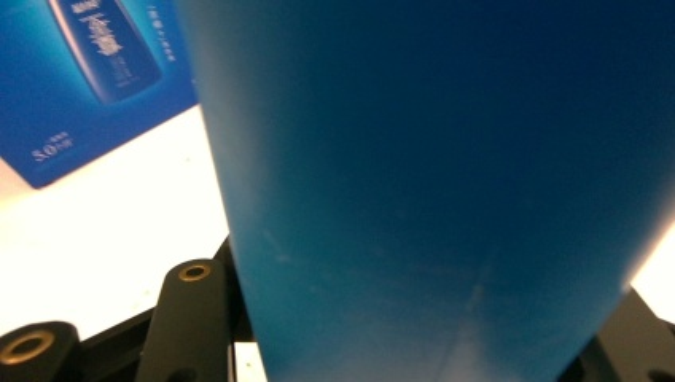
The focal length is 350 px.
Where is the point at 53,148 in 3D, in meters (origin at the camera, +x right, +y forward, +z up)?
(-0.268, 0.324, 0.039)

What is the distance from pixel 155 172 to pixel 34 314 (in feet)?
0.481

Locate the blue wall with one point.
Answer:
(430, 191)

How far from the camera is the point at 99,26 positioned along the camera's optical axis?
30.5 centimetres

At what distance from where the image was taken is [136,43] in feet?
1.090

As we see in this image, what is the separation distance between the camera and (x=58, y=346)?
0.065 m

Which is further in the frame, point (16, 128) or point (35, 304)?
point (16, 128)

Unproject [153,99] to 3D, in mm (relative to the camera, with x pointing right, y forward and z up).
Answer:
(-198, 372, 98)

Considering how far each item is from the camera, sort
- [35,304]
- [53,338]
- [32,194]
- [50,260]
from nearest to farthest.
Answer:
[53,338], [35,304], [50,260], [32,194]

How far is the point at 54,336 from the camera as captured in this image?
6.7 cm

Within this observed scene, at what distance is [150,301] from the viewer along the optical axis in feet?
0.816

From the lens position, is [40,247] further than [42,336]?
Yes

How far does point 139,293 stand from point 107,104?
7.92 inches

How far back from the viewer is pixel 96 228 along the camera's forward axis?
0.298 m

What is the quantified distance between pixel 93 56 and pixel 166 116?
9.4 centimetres

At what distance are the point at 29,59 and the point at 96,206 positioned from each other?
0.130 m

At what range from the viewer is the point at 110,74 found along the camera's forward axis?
330 mm

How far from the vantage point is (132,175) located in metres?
0.340
